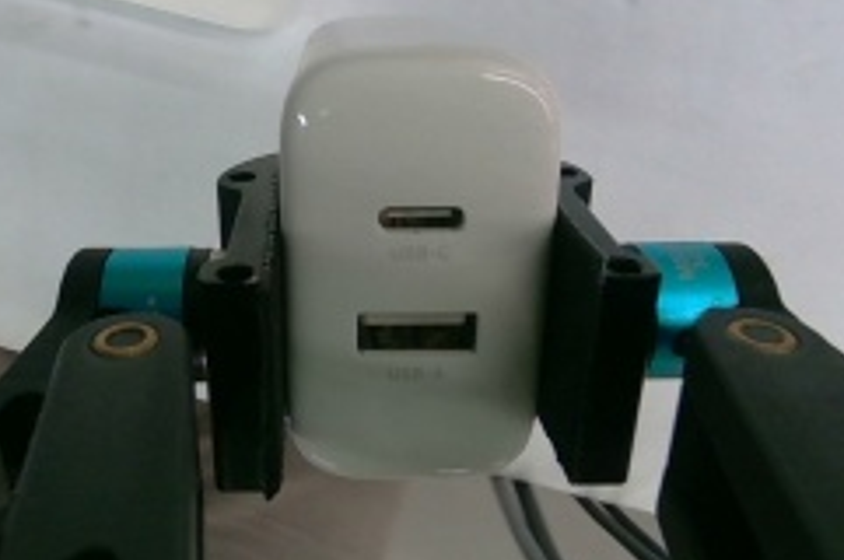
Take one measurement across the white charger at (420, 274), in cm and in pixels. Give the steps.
Real size: about 5.9 cm
Endpoints: (420, 29), (420, 474)
Apparent size = 474 - 29 = 445 px
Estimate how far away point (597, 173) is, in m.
0.244
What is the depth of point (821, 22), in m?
0.228
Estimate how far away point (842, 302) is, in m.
0.248
